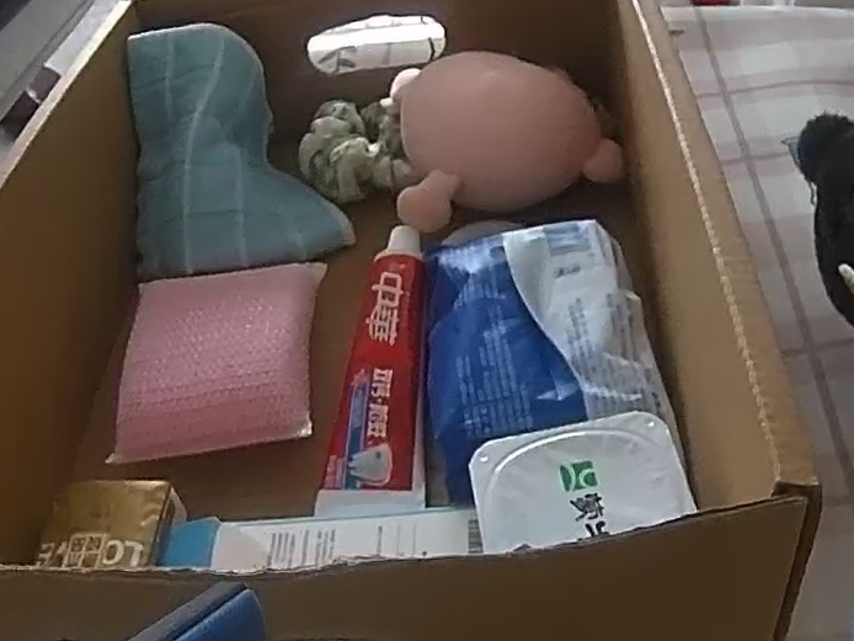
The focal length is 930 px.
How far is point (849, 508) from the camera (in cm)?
31.8
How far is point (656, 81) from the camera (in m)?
0.33
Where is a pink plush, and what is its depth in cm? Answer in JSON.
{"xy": [498, 133], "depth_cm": 41.1}
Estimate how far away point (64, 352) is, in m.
0.35
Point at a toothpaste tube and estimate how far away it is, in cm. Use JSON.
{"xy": [375, 471], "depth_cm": 33.4}
